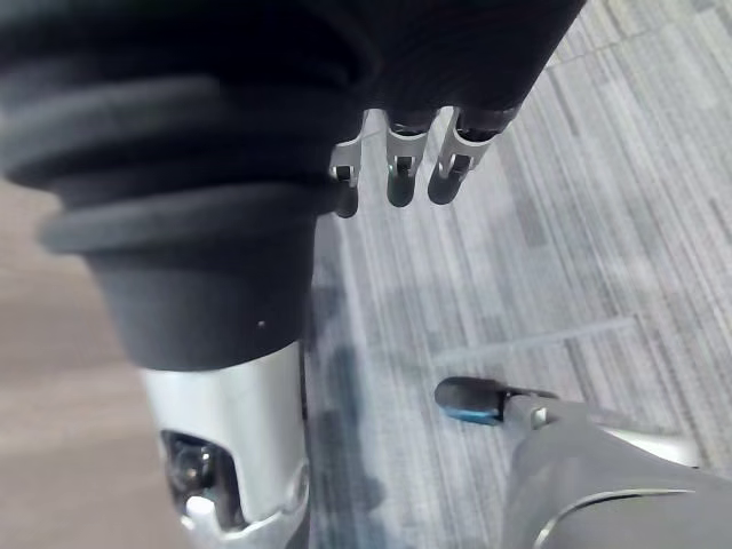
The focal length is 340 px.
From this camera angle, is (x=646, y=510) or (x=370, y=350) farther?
(x=370, y=350)

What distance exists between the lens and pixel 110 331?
0.940 feet

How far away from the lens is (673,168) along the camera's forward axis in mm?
546

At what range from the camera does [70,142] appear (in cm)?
4.0

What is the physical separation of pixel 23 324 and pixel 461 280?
0.56 metres

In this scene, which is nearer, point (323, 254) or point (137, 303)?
point (137, 303)

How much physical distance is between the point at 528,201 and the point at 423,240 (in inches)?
7.48

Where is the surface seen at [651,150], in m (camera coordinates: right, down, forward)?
(0.477, -0.219, 0.563)

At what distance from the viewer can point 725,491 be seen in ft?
0.36

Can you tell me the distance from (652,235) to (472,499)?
1.607 ft

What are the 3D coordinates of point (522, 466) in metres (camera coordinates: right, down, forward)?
(0.109, 0.119, 0.229)

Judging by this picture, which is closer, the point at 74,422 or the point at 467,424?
the point at 74,422

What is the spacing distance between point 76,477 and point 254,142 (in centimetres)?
30.9

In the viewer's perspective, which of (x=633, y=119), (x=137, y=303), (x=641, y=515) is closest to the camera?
(x=137, y=303)

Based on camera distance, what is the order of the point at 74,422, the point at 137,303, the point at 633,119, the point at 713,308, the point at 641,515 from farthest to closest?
the point at 633,119, the point at 713,308, the point at 74,422, the point at 641,515, the point at 137,303

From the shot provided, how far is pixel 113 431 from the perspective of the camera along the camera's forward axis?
0.27 meters

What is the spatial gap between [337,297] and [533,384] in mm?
368

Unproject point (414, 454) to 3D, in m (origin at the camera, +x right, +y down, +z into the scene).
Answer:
(0.096, 0.280, 0.576)

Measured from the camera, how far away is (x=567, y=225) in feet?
1.90

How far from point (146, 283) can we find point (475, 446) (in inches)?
23.75

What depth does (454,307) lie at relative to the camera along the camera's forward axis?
0.61 meters

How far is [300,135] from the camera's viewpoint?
0.05 metres

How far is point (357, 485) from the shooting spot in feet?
1.95
